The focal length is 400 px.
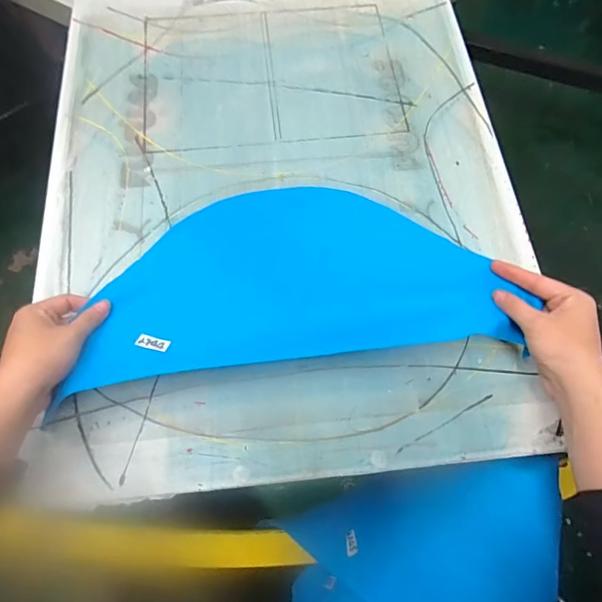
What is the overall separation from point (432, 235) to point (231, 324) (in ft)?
0.86

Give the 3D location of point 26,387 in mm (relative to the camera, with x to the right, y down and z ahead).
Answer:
(-237, 74, 348)

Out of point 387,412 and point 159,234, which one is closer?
point 387,412

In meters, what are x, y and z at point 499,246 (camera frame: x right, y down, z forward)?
(0.247, -0.068, 0.501)

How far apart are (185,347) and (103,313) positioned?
3.63 inches

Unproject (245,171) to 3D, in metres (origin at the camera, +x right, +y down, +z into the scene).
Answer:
(-0.073, -0.171, 0.533)

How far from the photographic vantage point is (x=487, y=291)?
16.89 inches

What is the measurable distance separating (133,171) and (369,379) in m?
0.40

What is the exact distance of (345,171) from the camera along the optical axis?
0.53 meters

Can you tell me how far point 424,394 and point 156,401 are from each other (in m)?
0.29

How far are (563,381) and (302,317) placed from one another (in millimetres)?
267

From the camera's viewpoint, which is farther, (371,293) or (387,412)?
(371,293)

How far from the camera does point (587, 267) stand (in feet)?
4.73

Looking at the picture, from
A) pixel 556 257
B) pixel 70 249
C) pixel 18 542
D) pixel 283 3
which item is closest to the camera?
pixel 18 542

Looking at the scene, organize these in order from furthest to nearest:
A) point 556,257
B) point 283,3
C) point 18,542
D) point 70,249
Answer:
point 556,257 → point 283,3 → point 70,249 → point 18,542

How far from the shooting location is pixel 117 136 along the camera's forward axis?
1.805 ft

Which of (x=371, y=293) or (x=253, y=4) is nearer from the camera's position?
(x=371, y=293)

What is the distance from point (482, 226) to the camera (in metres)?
0.51

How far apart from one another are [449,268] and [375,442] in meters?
0.21

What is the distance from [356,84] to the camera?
58.6 cm

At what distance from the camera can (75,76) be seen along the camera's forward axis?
0.59m

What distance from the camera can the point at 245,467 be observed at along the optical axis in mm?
408

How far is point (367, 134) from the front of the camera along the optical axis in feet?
1.83
